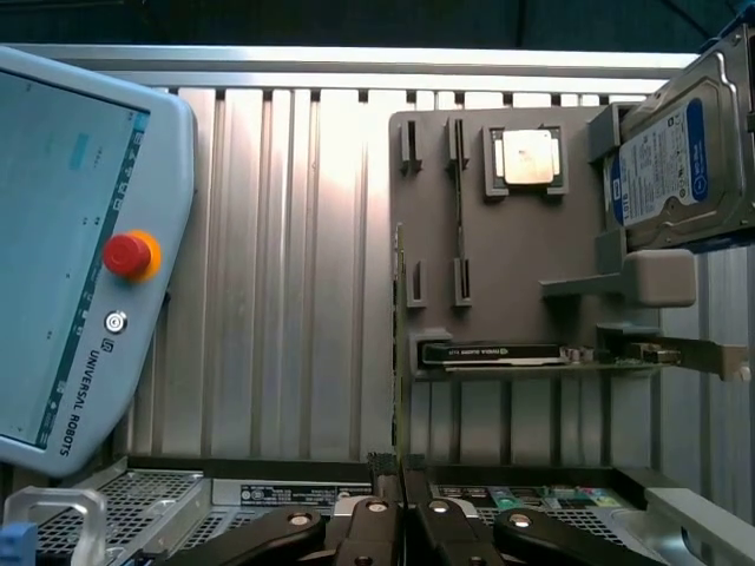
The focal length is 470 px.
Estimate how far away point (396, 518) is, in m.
0.104
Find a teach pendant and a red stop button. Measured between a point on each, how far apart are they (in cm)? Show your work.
Teach pendant: at (71, 258), depth: about 34.5 cm
Red stop button: at (126, 254), depth: about 31.8 cm
Offset across the image: about 5.7 cm
Depth offset = 34.5 - 31.8 = 2.7 cm
Straight-line distance = sqrt(offset across the image^2 + depth offset^2) = sqrt(5.7^2 + 2.7^2) = 6.3 cm
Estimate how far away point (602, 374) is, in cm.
37.0
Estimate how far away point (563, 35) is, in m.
1.270
